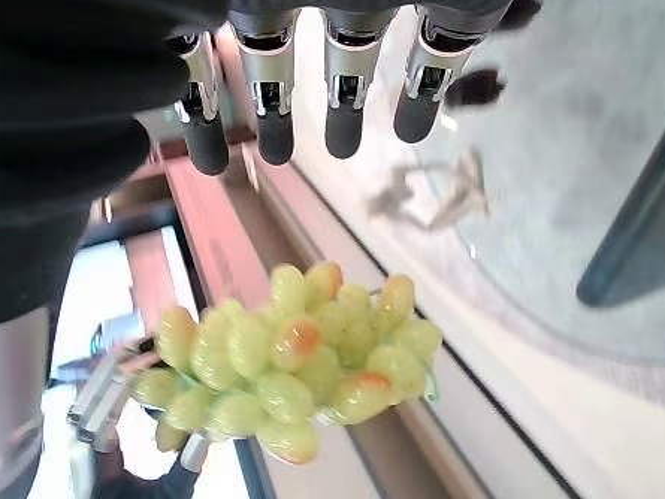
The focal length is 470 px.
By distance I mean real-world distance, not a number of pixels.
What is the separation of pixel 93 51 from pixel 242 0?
4.6cm

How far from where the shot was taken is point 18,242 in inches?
2.02

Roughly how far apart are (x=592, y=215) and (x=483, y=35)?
1.805ft

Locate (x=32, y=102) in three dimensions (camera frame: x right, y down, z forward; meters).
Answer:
(-0.028, -0.014, 0.042)

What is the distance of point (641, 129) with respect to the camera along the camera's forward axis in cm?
51.4

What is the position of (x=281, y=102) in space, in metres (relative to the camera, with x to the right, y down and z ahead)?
(-0.018, -0.051, 0.164)

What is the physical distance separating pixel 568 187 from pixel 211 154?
57.4 cm

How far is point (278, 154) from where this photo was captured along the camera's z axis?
0.176 m

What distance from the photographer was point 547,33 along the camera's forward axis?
574 millimetres

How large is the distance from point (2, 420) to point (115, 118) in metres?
0.094

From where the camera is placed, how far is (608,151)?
21.84 inches

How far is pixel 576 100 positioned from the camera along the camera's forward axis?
569mm

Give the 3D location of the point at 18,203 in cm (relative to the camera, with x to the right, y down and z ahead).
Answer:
(-3.0, -0.4, 4.4)

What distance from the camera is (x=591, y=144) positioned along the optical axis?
0.572 meters

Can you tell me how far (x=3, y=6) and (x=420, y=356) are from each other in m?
0.176

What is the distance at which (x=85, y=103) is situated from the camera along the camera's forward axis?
4.8 cm

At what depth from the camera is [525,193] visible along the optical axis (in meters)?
0.693
